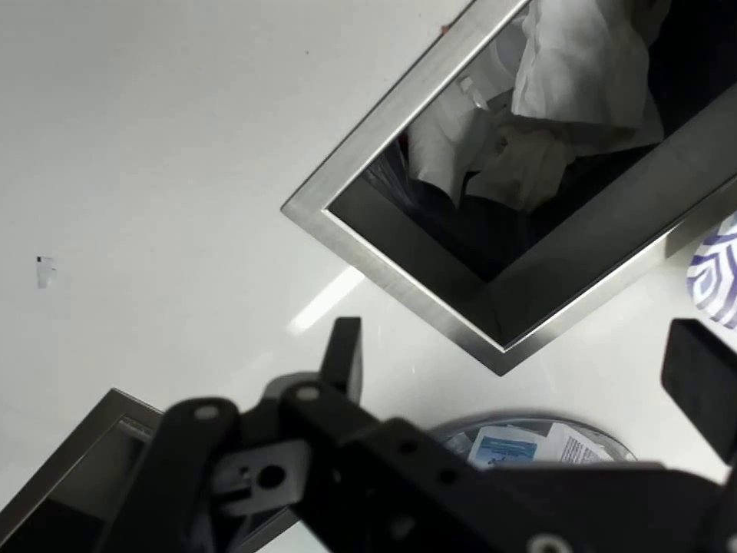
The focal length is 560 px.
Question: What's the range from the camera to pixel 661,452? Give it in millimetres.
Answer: 431 mm

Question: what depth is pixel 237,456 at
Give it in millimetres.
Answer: 108 mm

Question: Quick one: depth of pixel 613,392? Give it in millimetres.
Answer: 394 mm

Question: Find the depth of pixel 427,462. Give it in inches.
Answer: 3.4 in

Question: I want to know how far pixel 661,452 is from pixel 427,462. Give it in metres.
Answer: 0.425 m

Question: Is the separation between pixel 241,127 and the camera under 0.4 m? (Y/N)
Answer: Y

